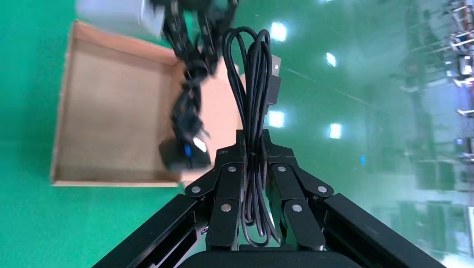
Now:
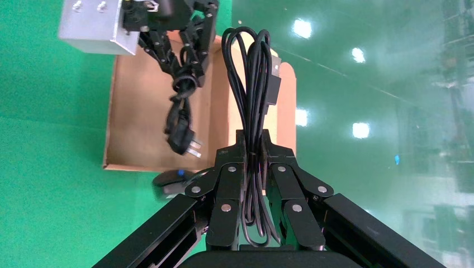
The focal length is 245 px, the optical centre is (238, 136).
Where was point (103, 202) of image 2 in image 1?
[51, 218]
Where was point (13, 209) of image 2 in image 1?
out of view
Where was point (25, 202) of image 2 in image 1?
out of view
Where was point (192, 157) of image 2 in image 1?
[150, 168]
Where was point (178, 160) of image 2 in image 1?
[133, 172]
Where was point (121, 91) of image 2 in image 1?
[71, 106]
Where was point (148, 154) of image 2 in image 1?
[101, 168]
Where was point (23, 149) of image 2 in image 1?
out of view
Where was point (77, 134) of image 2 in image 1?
[22, 150]
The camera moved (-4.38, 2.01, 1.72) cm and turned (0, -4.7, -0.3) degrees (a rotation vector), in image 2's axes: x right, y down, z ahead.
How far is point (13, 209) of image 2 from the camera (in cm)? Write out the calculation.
Same point in image 1: out of view, so can't triangulate
Depth by eye ≈ 28.9 cm
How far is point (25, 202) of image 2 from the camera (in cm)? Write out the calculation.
Same point in image 1: out of view, so can't triangulate
Depth by eye ≈ 29.5 cm
